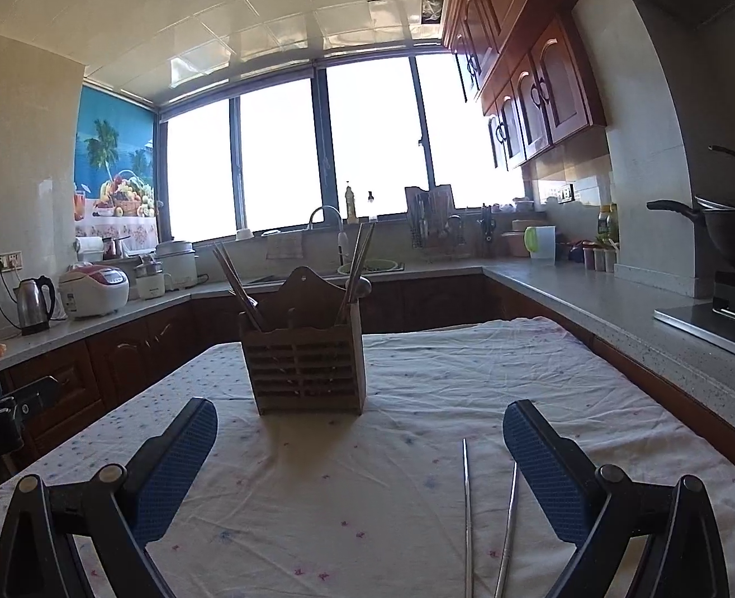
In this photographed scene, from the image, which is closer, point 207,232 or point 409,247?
point 409,247

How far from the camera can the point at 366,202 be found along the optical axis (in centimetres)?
215.2

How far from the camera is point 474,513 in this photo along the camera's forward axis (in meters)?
0.223

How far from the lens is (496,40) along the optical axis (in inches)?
41.05

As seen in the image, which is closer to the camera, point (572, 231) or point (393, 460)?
point (393, 460)

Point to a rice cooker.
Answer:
(92, 288)

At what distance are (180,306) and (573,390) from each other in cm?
166.5

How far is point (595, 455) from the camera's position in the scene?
0.822ft

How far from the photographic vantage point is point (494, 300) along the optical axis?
1.272 m

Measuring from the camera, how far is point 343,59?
1993 mm

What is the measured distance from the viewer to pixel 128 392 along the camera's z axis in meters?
1.107

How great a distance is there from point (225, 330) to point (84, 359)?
78.7cm

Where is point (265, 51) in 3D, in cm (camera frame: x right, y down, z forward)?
(-67.5, -168.0, 181.3)

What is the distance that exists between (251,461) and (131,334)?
3.949 feet

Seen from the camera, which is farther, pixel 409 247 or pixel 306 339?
pixel 409 247

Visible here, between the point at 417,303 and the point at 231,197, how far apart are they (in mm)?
1621

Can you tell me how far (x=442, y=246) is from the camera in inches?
71.70

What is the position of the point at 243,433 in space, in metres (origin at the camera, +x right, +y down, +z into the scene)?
(-0.151, 0.165, 0.380)
